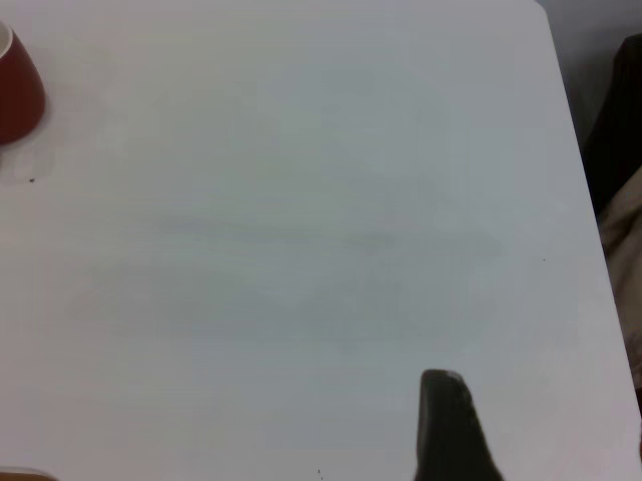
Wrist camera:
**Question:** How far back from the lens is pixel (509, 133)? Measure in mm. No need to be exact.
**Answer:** ~608 mm

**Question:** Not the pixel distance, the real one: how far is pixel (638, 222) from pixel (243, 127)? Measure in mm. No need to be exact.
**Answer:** ~466 mm

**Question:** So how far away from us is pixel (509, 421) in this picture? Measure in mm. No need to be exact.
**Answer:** ~469 mm

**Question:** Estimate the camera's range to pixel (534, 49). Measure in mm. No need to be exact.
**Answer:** ~669 mm

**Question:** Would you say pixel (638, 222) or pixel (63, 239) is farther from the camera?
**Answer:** pixel (638, 222)

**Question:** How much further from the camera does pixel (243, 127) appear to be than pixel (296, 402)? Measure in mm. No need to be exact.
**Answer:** ~123 mm

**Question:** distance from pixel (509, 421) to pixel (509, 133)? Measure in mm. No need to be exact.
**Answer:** ~285 mm

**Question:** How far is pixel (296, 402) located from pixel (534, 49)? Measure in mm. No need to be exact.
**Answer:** ~465 mm

